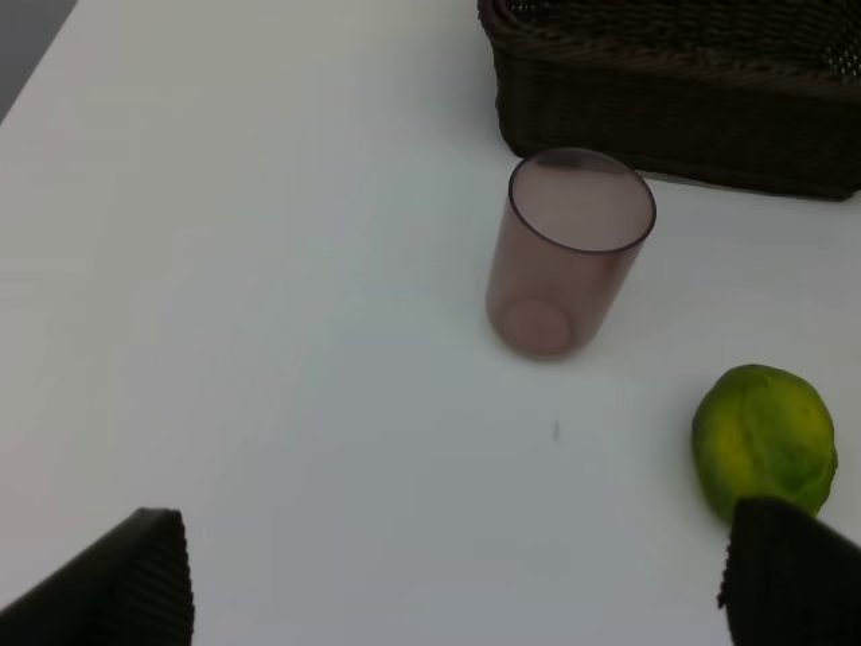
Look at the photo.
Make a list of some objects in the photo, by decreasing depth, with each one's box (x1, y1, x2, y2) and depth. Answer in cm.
1. dark brown wicker basket: [479, 0, 861, 199]; 45.6 cm
2. translucent brown cup: [486, 148, 655, 357]; 40.8 cm
3. green round fruit: [691, 365, 838, 524]; 36.2 cm

